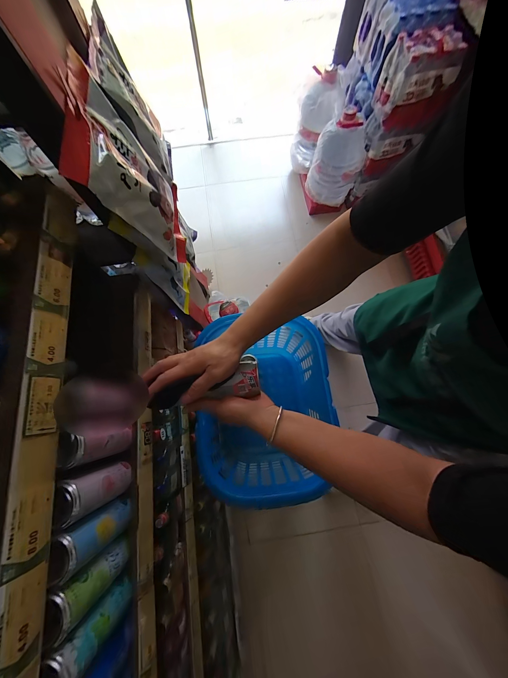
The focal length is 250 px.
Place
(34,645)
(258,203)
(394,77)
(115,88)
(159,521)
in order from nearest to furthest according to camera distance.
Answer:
(34,645), (115,88), (159,521), (394,77), (258,203)

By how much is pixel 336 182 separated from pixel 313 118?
352mm

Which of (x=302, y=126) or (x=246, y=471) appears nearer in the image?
(x=246, y=471)

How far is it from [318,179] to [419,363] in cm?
132.7

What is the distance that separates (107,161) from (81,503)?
44.7 cm

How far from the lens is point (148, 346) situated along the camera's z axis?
545mm

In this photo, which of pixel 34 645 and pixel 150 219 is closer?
pixel 34 645

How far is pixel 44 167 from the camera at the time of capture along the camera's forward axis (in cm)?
46.2

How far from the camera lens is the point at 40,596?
230mm

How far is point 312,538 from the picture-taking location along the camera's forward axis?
3.633 feet

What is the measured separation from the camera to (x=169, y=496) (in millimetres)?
645

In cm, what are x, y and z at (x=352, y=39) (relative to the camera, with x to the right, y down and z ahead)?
(51.6, -156.6, 129.0)

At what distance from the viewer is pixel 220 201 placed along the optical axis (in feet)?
5.60

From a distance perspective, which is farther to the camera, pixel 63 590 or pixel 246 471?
pixel 246 471

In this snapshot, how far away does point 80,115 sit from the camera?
0.29m

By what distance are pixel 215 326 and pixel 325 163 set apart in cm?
125.3

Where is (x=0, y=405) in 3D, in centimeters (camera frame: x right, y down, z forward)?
(-25.2, 6.6, 24.6)

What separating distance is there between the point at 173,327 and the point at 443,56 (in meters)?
1.46

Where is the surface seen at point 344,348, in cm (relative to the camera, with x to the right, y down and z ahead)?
(39.8, 4.3, 108.7)

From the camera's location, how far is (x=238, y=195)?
172.3 centimetres

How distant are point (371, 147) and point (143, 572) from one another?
1.79 meters

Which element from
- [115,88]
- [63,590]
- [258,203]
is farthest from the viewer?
[258,203]

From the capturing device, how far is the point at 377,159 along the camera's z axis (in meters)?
1.30
